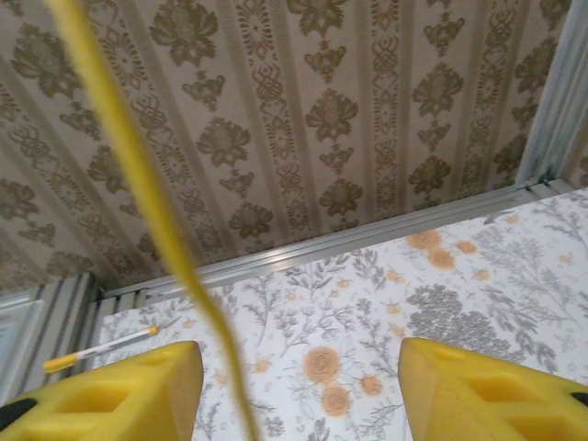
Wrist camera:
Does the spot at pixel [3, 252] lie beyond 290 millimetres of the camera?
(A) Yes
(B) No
A
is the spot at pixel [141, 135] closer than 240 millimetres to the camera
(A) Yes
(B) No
B
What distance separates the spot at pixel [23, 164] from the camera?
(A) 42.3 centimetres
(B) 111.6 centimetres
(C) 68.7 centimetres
A
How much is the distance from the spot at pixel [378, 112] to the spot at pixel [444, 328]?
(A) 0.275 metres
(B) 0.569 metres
A
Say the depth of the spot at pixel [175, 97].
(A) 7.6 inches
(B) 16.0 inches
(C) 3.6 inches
B
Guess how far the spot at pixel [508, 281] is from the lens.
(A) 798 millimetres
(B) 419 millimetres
B
